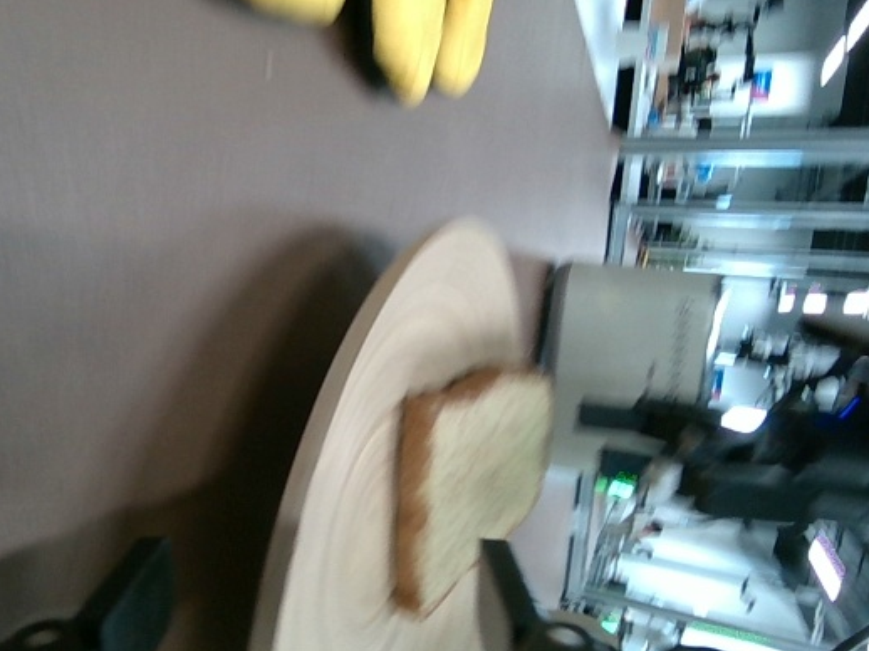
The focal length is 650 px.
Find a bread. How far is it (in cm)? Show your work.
Position in the image: (477, 470)
Opposite edges: (458, 581), (481, 366)
Span in the image = √((481 − 458)² + (581 − 366)²) = 216 px
Real span ≈ 11.9 cm
Distance = focal length × real span ÷ span in the image = 650 × 11.9 ÷ 216 = 35.8 cm
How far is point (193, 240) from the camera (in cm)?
18.3
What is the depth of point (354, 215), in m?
0.275
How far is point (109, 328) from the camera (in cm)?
15.9
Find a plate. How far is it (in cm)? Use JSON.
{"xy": [393, 369], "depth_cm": 27.0}
